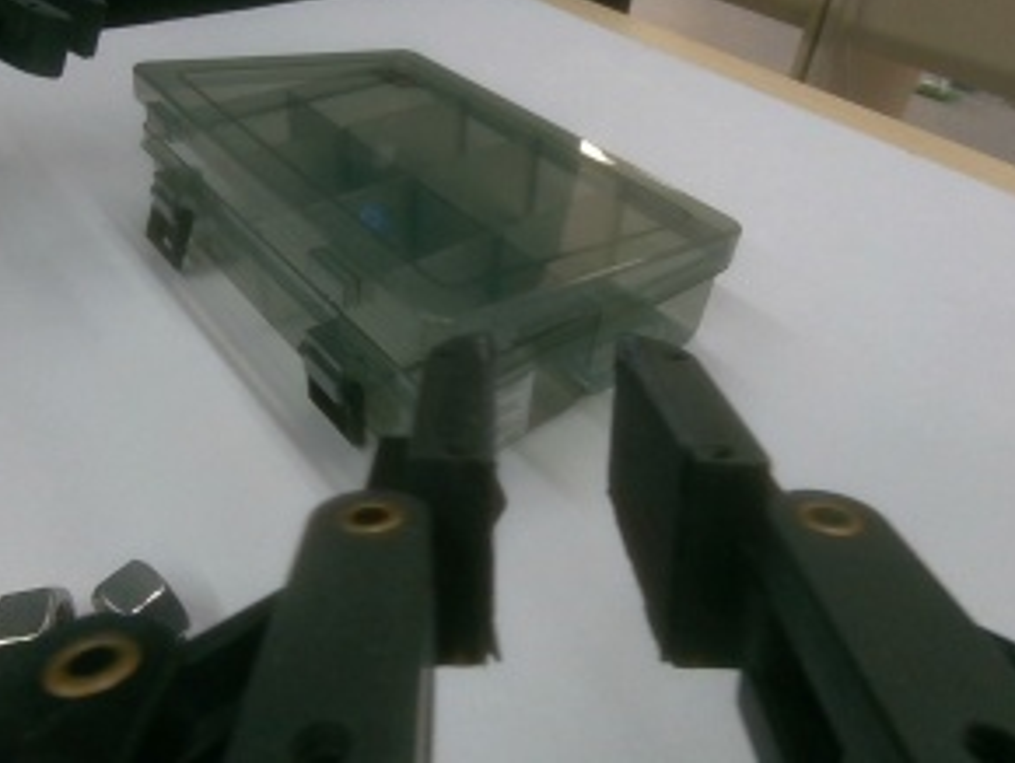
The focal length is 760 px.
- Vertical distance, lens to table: 177 millimeters
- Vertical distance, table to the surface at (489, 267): 33 millimeters
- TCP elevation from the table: 100 millimeters
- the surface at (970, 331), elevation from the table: 0 millimeters
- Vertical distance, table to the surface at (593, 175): 38 millimeters
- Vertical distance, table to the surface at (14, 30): 83 millimeters
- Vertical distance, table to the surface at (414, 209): 30 millimeters
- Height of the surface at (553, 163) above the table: 33 millimeters
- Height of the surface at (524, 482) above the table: 0 millimeters
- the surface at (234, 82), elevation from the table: 50 millimeters
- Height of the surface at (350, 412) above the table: 16 millimeters
